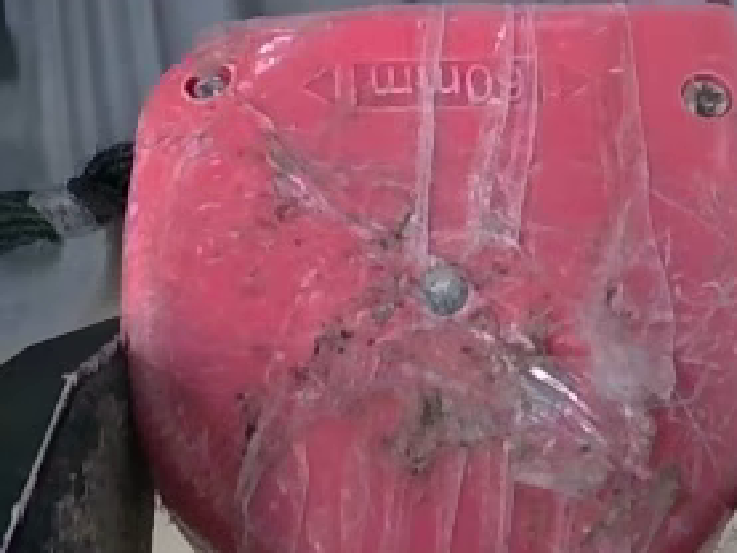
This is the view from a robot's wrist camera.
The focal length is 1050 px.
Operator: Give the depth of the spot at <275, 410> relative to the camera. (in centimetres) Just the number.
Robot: 8.8
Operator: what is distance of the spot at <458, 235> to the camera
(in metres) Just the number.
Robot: 0.092
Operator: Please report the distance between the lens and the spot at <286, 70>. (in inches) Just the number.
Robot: 3.9
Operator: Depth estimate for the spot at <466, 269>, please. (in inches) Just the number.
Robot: 3.6
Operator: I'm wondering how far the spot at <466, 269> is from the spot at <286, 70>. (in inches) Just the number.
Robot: 1.0
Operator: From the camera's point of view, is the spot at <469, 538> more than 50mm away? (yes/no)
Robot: yes
